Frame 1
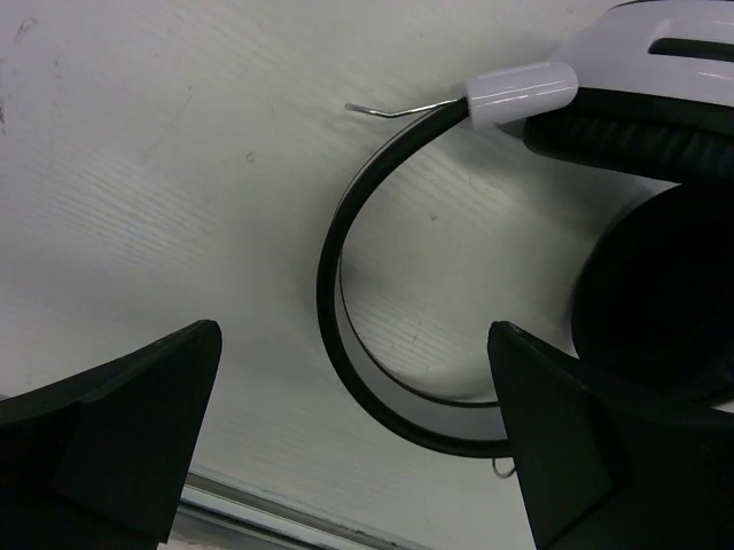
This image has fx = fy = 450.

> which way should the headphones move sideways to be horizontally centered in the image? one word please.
left
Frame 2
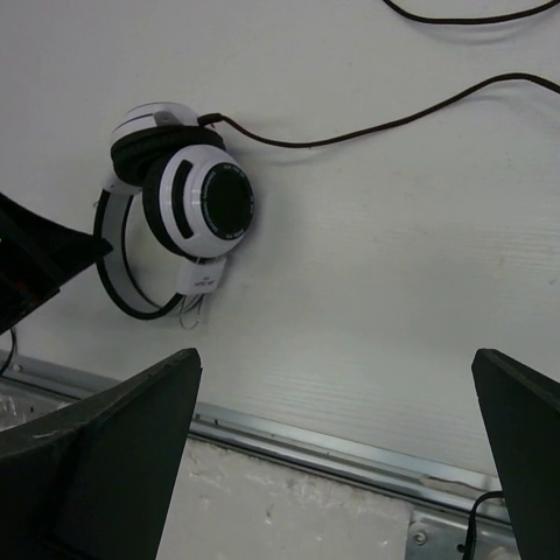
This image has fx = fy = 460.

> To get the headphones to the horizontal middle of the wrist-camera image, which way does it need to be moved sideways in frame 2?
right
